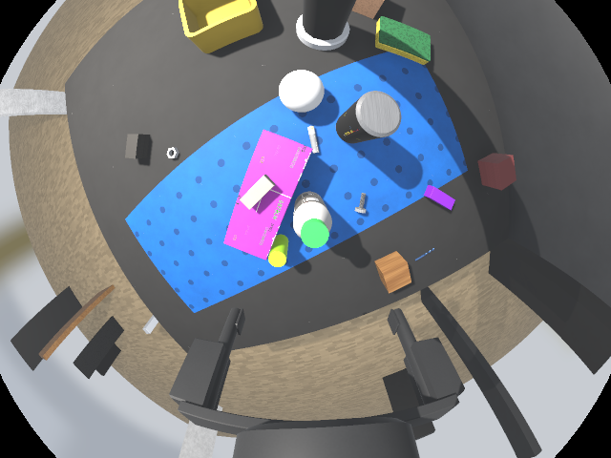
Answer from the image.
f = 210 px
L/R of the box at pixel (272, 207) w.r.t. gripper - left
jaw alignment to the block at pixel (257, 191) - left: 71 millimetres; up: 51 millimetres
required vertical TCP shift to the spot at (300, 155), wrist frame - up: 95 millimetres
the bottle separation from fingertips - 138 millimetres
the cylinder at pixel (279, 251) horizontal offset from tool tip - left: 48 millimetres
